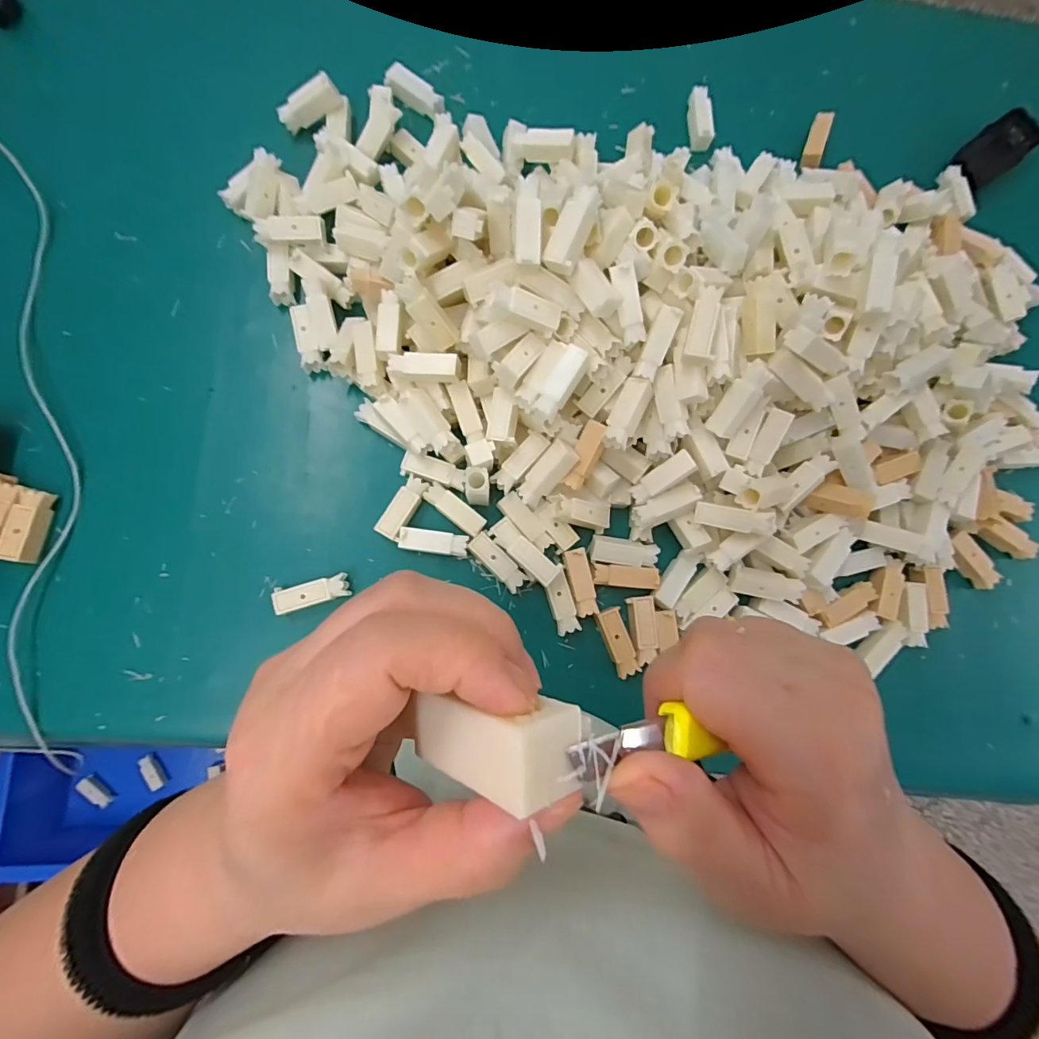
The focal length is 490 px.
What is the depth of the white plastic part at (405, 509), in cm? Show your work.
Edge pixels: (421, 480), (383, 536)
Physical span ~ 6.3 cm
Apparent span = sqrt((421 - 383)**2 + (536 - 480)**2) = 68 px
Distance = focal length * physical span / apparent span = 490 * 6.3 / 68 = 45.4 cm
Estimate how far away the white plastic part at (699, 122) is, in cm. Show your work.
Edge pixels: (698, 85), (703, 152)
Physical span ~ 7.5 cm
Apparent span = sqrt((703 - 698)**2 + (152 - 85)**2) = 67 px
Distance = focal length * physical span / apparent span = 490 * 7.5 / 67 = 54.9 cm
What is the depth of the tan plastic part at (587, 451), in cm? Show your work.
Edge pixels: (598, 422), (572, 490)
Physical span ~ 6.5 cm
Apparent span = sqrt((598 - 572)**2 + (490 - 422)**2) = 73 px
Distance = focal length * physical span / apparent span = 490 * 6.5 / 73 = 43.6 cm
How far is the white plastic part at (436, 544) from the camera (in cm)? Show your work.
Edge pixels: (397, 537), (467, 547)
Physical span ~ 6.6 cm
Apparent span = sqrt((467 - 397)**2 + (547 - 537)**2) = 71 px
Distance = focal length * physical span / apparent span = 490 * 6.6 / 71 = 45.5 cm
